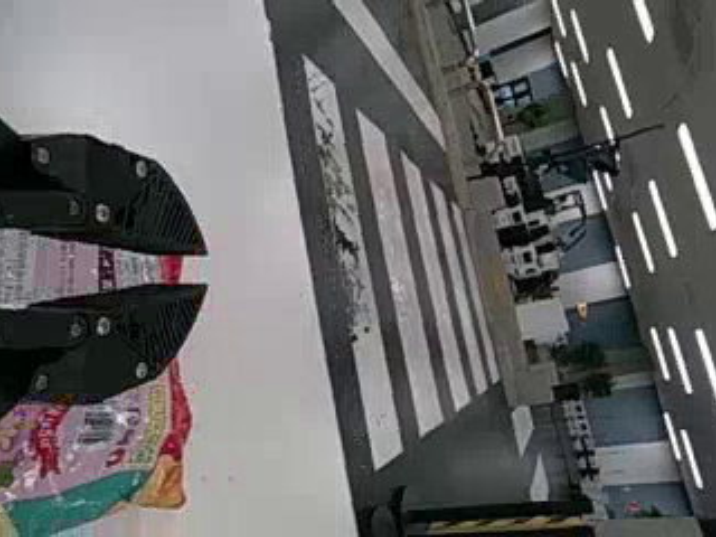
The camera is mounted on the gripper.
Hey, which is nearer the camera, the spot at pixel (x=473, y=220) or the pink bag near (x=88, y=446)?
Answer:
the pink bag near (x=88, y=446)
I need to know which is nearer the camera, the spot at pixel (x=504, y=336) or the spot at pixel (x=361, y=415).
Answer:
the spot at pixel (x=361, y=415)
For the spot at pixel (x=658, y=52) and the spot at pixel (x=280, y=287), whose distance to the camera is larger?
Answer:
the spot at pixel (x=658, y=52)
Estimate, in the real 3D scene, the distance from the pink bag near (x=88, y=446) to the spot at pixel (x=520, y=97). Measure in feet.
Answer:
51.3 feet
